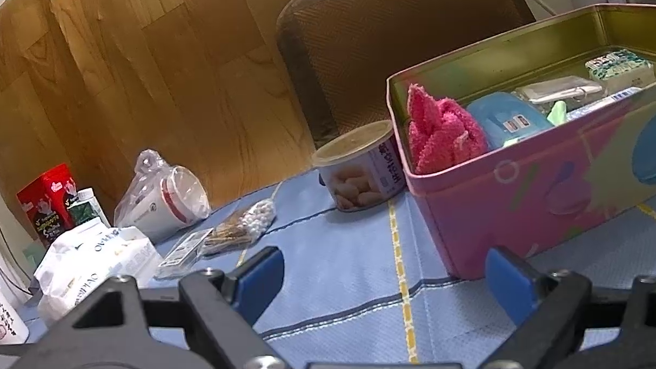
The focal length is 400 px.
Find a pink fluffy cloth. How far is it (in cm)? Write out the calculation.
Position in the image: (446, 135)
Edges: (408, 132), (470, 114)
Size in the image = √((470 − 408)² + (132 − 114)²) = 65 px
Actual size ≈ 5.0 cm
Distance from the camera = focal length × actual size ÷ size in the image = 400 × 5.0 ÷ 65 = 30.8 cm
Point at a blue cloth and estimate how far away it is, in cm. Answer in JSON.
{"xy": [347, 306], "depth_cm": 24.2}
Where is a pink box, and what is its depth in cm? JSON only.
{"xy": [533, 193], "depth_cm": 20.0}
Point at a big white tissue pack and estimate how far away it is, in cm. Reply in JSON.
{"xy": [92, 252], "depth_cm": 34.5}
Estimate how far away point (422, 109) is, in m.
0.298
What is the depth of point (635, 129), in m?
0.188
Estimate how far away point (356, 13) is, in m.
0.545
